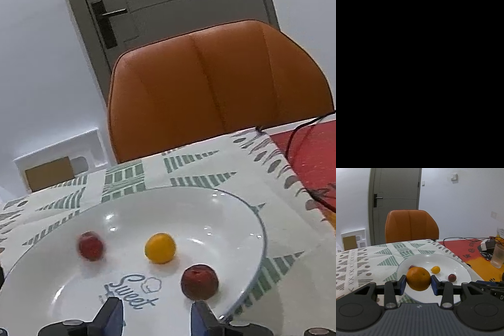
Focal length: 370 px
> Estimate the true distance between the glossy white round plate at (224, 214) and the surface at (57, 197). [feet] Number only.
1.0
> i need the depth for the dark red round fruit at (90, 246)
[feet] Number only.
1.0
> How far back from the lens is the glossy white round plate at (224, 214), in feet? Number only.
0.9
> I'd like the distance from the camera to the surface at (44, 26). [feet] Number only.
5.2
> Between the surface at (135, 10) and the dark red round fruit at (90, 246), what's the distance, in feet? Number only.
4.9
> What's farther from the viewpoint: the surface at (70, 51) or the surface at (99, 272)?
surface at (70, 51)
> Tell me how far into the scene the surface at (135, 10) sits, measured from the camera. [feet] Number only.
5.2
